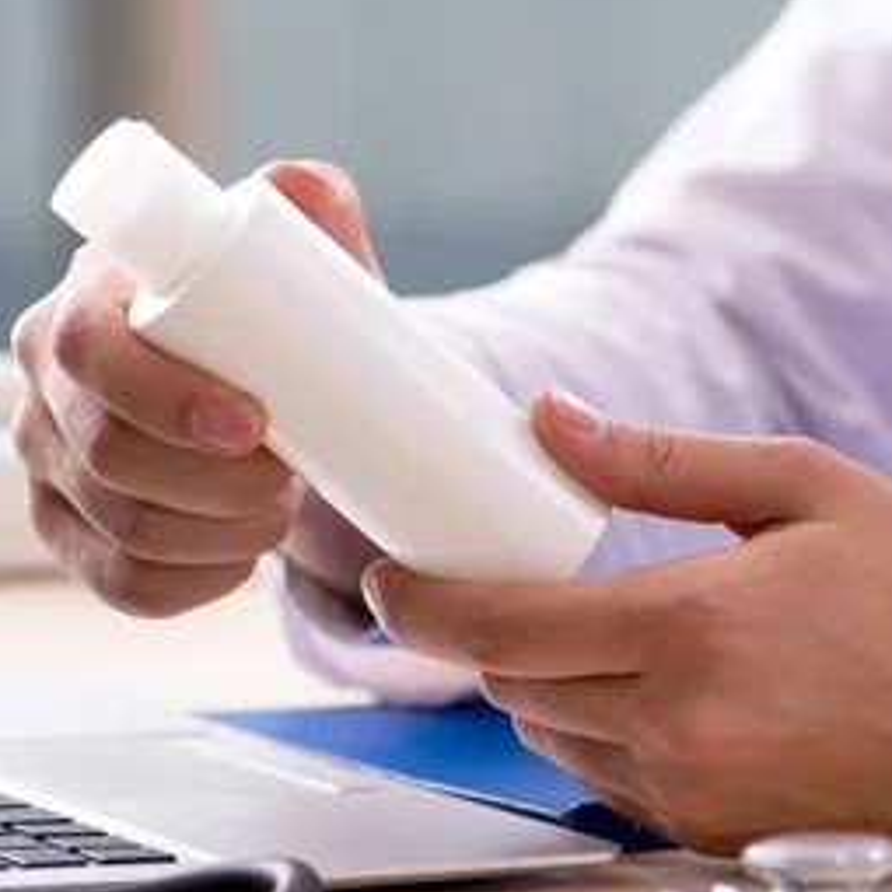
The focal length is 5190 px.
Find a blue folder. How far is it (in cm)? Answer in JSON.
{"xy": [449, 760], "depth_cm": 142.8}
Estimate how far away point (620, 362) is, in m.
1.694
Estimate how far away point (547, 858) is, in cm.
126.7
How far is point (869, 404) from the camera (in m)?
1.804
